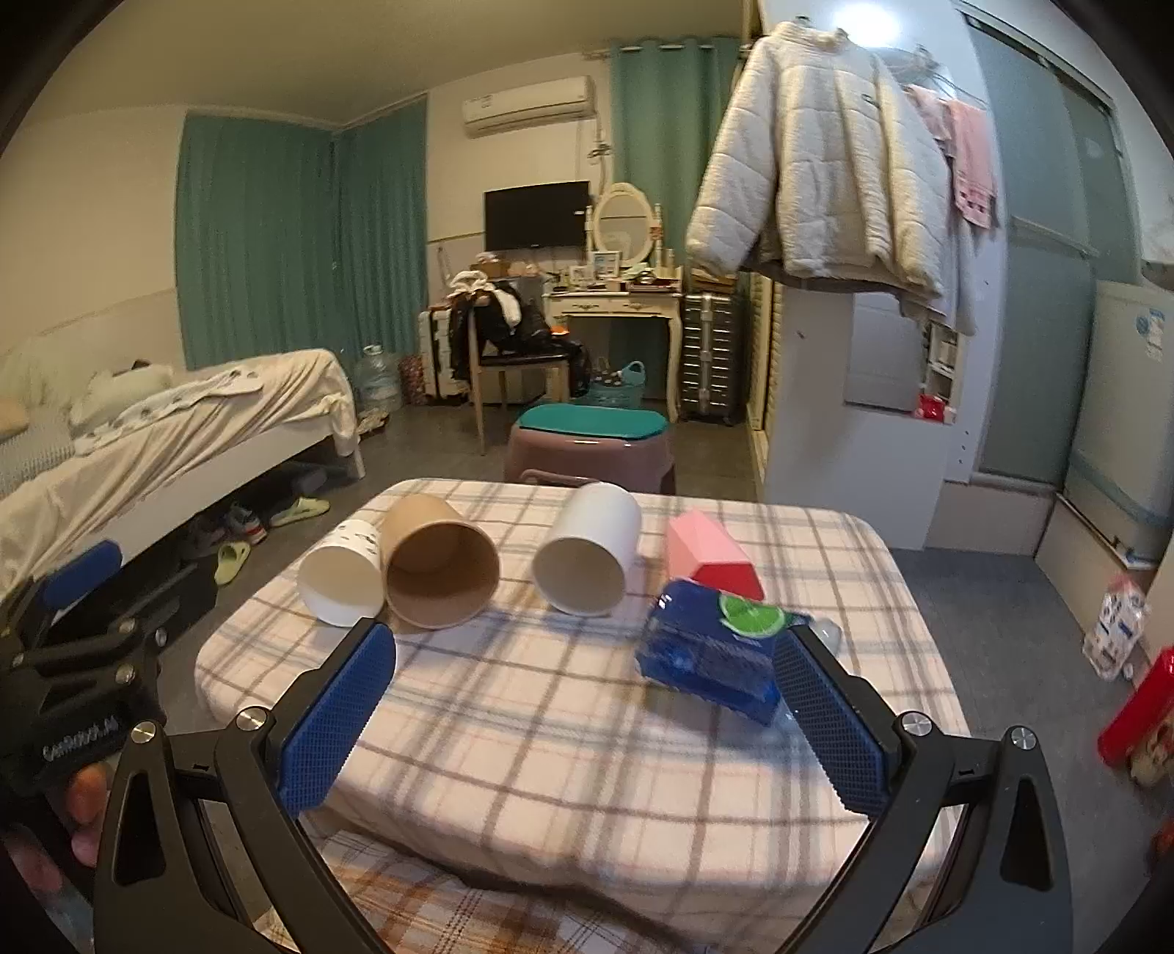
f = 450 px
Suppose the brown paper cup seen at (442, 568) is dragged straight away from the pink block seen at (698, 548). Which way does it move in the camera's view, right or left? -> left
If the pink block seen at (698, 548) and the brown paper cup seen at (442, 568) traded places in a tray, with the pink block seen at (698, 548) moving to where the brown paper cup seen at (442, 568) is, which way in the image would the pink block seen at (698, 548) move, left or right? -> left
